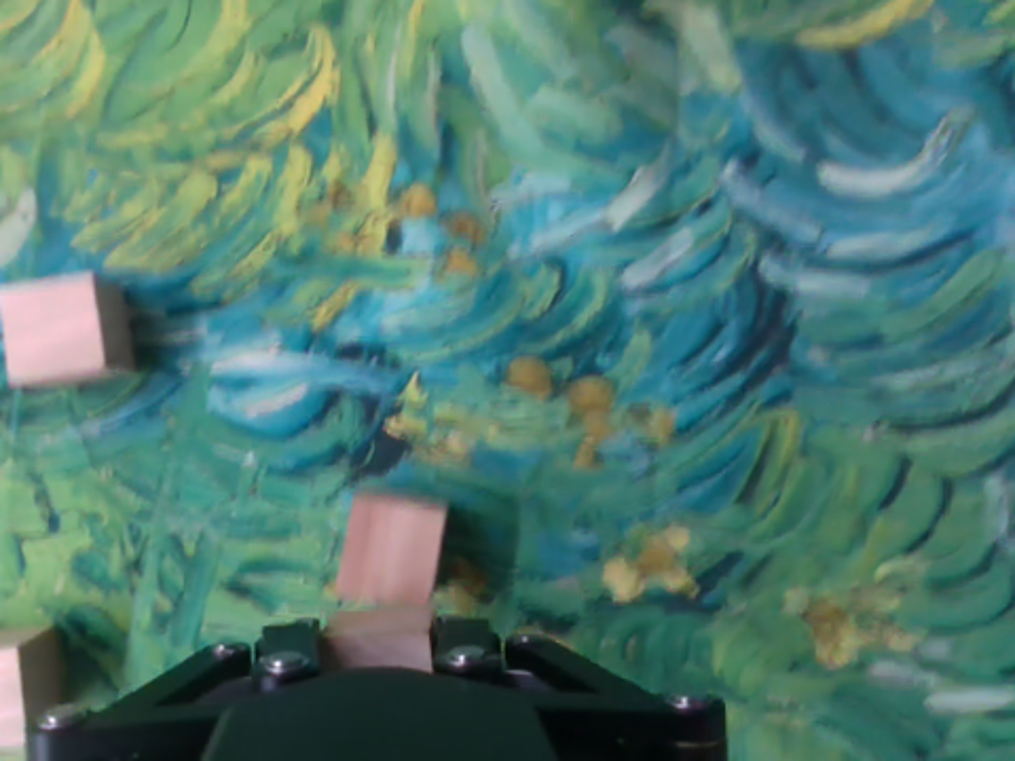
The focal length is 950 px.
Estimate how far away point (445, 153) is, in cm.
31.1
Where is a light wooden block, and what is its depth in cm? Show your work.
Position in the image: (394, 535)
Opposite edges: (343, 543), (439, 559)
Apparent span = √((439 - 343)² + (559 - 543)²) = 97 px
Actual span ≈ 2.9 cm
Depth = focal length · actual span / apparent span = 950 · 2.9 / 97 = 28.4 cm
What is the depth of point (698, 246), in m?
0.306
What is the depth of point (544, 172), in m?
0.309
